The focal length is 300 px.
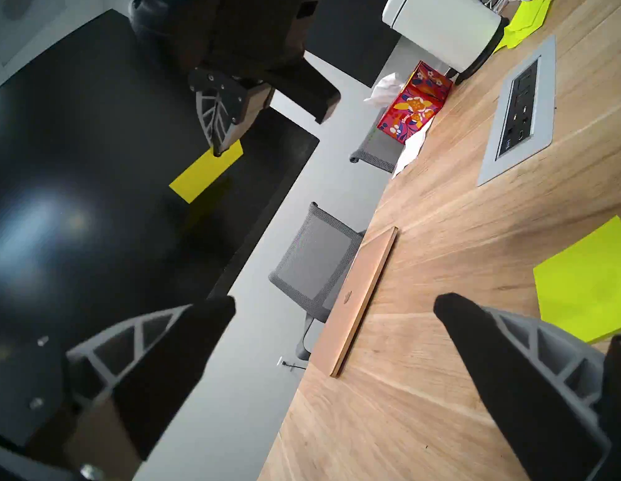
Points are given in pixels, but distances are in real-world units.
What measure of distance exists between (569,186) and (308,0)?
0.251 metres

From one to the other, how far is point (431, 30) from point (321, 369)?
77.8cm

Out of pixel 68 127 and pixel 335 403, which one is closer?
pixel 68 127

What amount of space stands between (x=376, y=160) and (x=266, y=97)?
882 millimetres

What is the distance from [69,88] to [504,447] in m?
0.526

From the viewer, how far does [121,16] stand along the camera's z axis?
1.173 feet

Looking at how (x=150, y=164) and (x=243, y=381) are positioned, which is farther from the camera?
(x=243, y=381)

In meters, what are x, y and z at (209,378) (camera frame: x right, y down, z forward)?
(-0.761, 1.035, 2.264)

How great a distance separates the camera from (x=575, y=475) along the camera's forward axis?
1.69 inches

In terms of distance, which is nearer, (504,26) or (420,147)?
(504,26)

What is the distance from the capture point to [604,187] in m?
0.183

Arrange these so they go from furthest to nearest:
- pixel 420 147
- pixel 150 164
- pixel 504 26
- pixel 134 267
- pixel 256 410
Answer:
pixel 256 410
pixel 420 147
pixel 504 26
pixel 150 164
pixel 134 267

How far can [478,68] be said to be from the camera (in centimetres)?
62.8

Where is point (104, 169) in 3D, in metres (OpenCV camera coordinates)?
(-0.212, -0.070, 0.295)

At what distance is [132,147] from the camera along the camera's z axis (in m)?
0.314

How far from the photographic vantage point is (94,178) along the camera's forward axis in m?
0.289

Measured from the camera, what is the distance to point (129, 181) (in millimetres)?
302

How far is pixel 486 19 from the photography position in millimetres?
573

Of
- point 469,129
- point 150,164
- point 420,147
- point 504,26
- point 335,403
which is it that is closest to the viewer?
point 150,164

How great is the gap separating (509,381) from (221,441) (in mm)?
2637

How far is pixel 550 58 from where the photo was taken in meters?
0.332

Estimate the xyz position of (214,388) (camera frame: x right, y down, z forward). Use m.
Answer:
(-0.727, 1.108, 2.249)

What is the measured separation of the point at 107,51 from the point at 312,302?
4.075 feet
